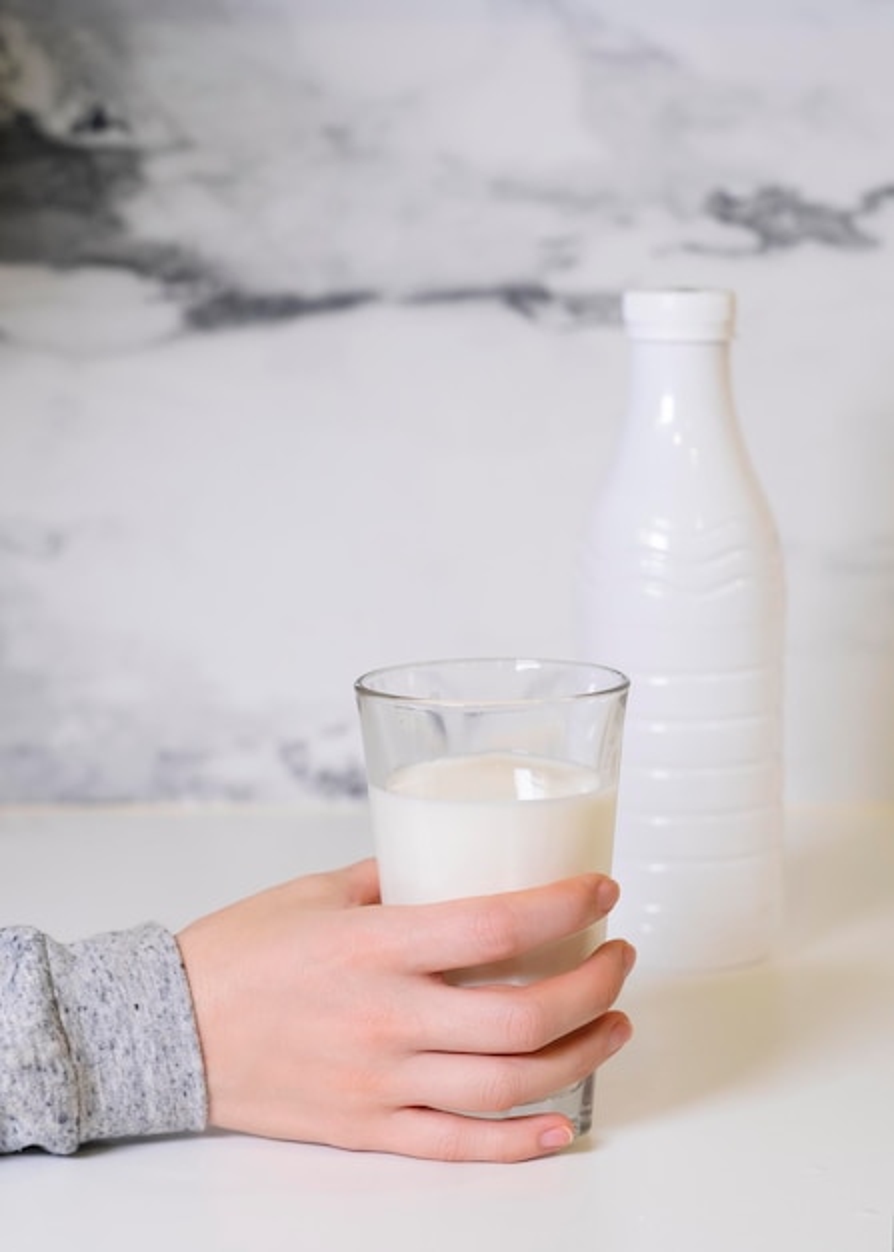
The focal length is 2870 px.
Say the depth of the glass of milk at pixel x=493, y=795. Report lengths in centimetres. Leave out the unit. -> 86.6
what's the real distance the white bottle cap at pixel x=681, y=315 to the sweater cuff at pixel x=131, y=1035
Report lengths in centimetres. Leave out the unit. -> 34.4
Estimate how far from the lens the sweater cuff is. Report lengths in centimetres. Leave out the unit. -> 87.1
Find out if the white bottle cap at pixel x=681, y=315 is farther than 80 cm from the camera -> yes
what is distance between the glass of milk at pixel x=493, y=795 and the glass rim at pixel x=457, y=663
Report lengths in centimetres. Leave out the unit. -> 7.3
